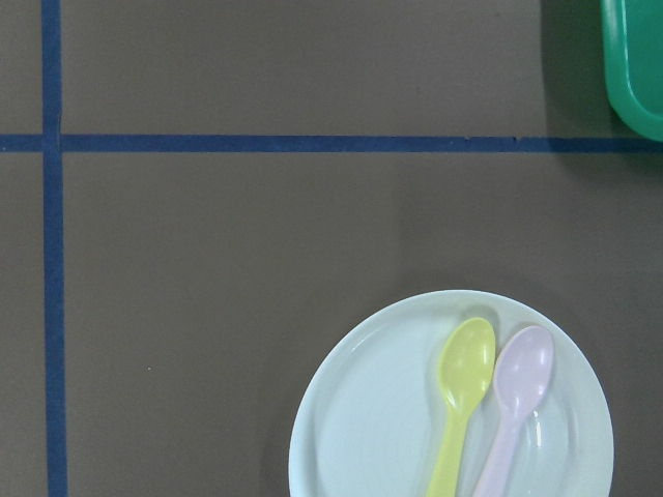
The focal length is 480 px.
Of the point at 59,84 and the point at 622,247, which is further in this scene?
the point at 622,247

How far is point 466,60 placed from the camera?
0.291m

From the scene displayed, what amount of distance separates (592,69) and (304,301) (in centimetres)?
23.0

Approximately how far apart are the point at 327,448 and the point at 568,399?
0.141 metres

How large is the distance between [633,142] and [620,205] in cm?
4.1

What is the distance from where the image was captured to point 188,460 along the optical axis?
10.32 inches

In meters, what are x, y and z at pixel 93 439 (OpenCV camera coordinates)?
(-0.127, 0.100, 0.256)

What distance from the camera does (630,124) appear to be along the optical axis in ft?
0.897

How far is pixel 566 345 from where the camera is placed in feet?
0.906

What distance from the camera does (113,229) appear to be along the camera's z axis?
0.261 m

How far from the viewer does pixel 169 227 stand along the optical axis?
265 mm

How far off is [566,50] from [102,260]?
302 millimetres

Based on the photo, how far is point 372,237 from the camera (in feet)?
0.920

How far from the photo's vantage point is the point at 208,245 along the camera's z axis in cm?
26.8

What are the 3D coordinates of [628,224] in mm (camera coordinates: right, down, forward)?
(185, -17, 301)

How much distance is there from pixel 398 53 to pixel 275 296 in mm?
161

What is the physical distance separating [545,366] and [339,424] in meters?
0.120

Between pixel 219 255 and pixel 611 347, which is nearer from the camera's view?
pixel 219 255

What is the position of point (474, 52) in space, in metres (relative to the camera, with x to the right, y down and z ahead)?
(0.087, -0.121, 0.292)

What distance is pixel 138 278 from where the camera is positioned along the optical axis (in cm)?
26.2
